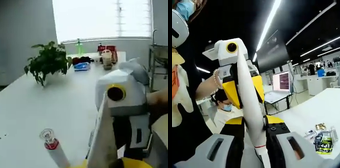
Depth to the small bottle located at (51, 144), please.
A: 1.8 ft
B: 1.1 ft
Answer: B
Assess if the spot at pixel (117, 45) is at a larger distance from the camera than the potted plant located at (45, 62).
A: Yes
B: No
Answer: A
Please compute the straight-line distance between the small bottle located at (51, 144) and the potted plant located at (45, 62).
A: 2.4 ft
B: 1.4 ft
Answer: A
